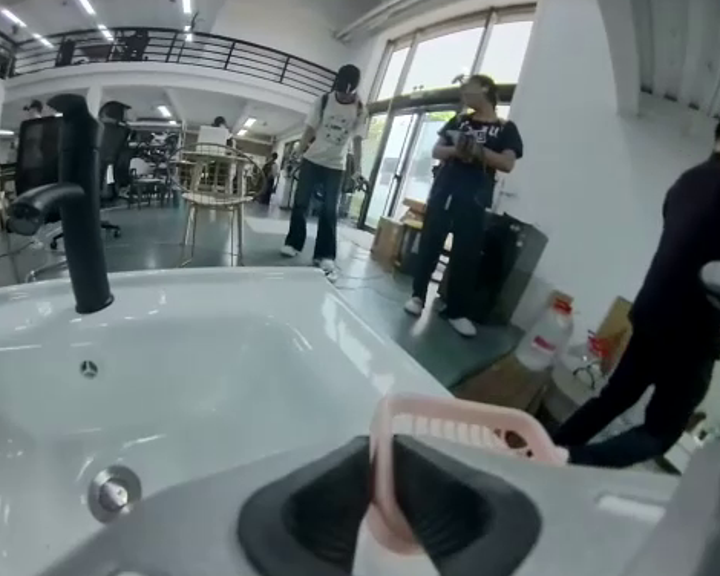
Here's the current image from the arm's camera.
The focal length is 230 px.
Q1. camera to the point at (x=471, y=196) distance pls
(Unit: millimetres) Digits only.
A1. 1321

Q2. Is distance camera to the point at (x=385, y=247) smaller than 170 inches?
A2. Yes

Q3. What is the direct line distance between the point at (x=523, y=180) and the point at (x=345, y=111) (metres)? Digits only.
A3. 1.940

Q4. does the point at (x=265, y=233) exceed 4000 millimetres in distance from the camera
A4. No

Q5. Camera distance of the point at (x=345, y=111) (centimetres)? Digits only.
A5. 161.3

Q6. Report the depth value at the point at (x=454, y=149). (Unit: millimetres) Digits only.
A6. 1272

